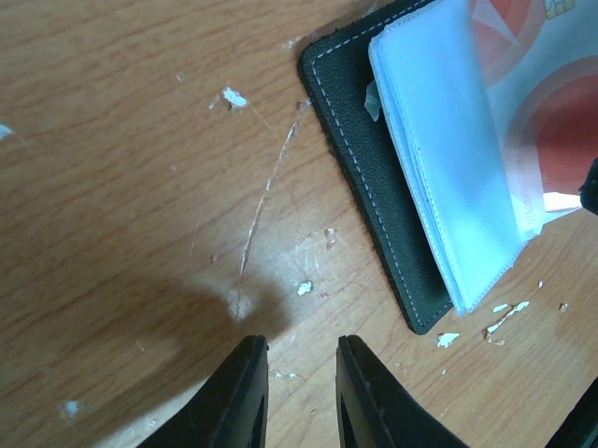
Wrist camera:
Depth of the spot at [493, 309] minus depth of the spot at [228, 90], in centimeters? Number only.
7.3

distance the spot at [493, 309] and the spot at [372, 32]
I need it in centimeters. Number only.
12.7

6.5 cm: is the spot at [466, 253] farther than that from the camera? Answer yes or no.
Yes.

